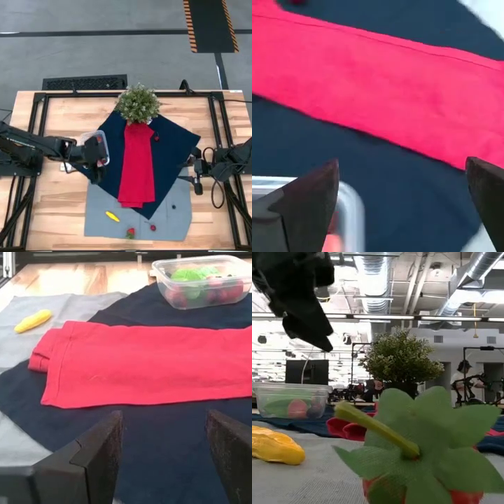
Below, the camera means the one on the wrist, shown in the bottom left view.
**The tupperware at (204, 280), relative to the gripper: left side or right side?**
right

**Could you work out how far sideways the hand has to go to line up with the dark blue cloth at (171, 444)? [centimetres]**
right by 1.3

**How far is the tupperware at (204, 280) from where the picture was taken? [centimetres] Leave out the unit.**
35.5

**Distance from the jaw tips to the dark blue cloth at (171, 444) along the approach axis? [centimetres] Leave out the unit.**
6.4

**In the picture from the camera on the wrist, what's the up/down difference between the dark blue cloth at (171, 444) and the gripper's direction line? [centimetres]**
down by 6.2

